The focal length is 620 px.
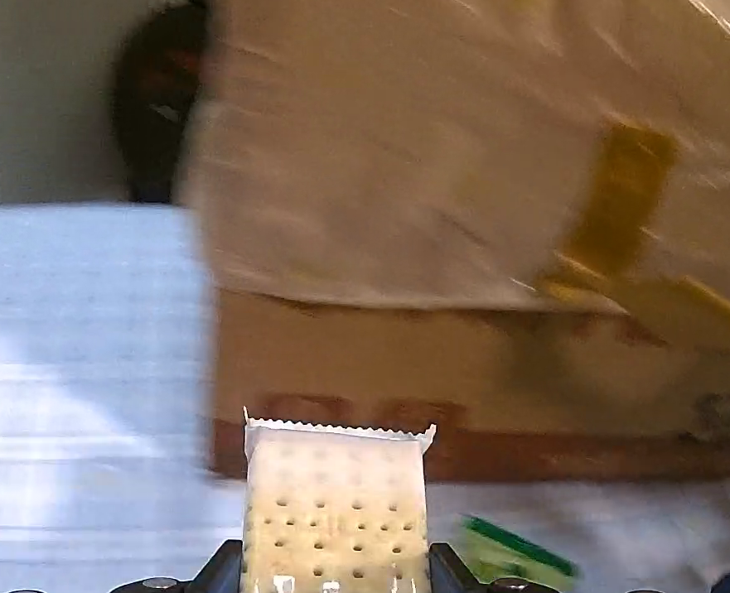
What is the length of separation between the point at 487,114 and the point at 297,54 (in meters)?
0.050

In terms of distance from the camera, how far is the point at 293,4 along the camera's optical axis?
0.134 metres

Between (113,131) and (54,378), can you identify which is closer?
(54,378)

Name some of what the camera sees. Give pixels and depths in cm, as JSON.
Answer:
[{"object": "box", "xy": [513, 180], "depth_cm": 16.6}, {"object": "cracker pack", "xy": [335, 586], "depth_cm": 12.3}]

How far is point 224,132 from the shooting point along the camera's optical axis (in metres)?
0.151

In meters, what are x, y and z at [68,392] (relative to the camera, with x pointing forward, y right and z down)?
(0.246, -0.128, 0.038)

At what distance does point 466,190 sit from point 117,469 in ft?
0.529

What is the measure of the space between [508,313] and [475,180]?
0.048 meters

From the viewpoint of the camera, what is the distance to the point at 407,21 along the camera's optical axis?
0.139 m

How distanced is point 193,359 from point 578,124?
0.197m

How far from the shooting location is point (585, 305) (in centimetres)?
19.4

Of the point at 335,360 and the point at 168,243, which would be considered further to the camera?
the point at 168,243

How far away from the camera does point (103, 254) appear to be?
13.51 inches

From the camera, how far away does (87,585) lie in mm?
173

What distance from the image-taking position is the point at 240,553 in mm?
125

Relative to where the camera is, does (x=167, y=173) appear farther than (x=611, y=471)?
Yes

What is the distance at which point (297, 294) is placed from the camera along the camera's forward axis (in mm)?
178

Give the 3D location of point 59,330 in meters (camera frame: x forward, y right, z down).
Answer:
(0.279, -0.149, 0.012)
